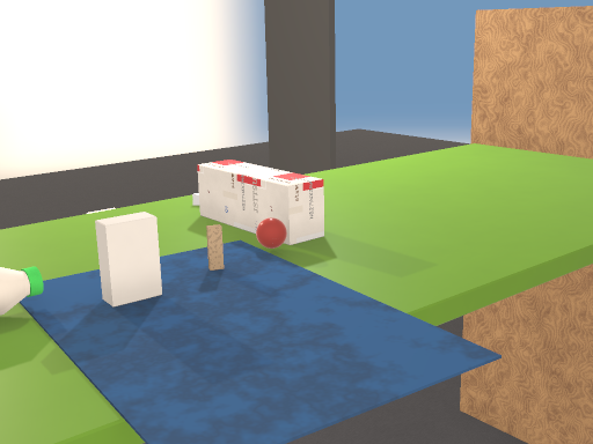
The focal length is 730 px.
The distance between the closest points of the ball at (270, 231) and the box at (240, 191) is 9mm.
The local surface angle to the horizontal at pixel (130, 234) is 90 degrees.
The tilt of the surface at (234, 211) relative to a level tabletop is 90 degrees.
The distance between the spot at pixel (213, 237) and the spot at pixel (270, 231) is 93mm.
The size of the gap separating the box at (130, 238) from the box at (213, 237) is 81mm.
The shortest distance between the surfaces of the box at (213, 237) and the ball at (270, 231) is 74mm.
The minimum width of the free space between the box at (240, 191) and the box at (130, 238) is 221mm.
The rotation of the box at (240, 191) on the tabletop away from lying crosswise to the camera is 50 degrees.
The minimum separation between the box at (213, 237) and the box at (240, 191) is 122mm.
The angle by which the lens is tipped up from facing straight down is 75 degrees.
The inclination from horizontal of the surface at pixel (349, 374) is 0 degrees.
